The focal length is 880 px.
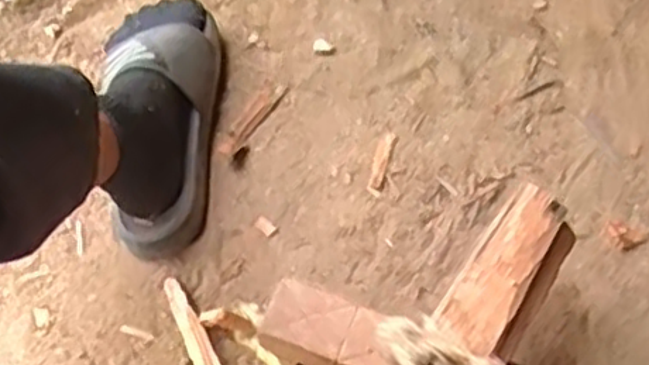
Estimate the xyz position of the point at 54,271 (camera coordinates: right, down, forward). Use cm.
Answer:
(-23.9, 7.9, 76.7)

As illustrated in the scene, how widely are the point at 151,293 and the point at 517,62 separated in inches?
16.57

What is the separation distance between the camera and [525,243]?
616 mm

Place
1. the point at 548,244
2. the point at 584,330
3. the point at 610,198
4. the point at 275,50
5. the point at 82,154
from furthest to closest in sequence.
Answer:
the point at 275,50 → the point at 610,198 → the point at 584,330 → the point at 548,244 → the point at 82,154

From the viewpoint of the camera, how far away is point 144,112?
0.733m

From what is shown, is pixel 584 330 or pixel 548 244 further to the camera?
pixel 584 330

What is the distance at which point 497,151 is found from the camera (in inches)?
32.02

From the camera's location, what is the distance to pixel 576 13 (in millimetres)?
914

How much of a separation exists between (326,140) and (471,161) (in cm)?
13.5

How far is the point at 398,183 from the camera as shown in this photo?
0.788 metres

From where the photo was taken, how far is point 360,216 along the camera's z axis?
30.40 inches

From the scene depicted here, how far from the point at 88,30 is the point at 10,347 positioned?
358 mm

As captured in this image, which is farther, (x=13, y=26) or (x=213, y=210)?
(x=13, y=26)

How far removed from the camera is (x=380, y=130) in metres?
0.825

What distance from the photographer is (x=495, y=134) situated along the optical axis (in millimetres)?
823

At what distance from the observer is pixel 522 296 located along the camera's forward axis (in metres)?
0.609

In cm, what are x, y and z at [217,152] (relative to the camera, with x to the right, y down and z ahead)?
(-9.9, -2.8, 81.1)

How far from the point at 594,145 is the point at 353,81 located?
235 millimetres

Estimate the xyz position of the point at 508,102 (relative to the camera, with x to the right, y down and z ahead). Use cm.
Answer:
(17.7, -7.7, 84.8)

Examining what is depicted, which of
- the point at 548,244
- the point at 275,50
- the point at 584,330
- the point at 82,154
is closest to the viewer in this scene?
the point at 82,154

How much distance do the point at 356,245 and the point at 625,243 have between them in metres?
0.235

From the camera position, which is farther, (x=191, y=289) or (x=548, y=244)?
(x=191, y=289)

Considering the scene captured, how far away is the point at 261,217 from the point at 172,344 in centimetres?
13.7
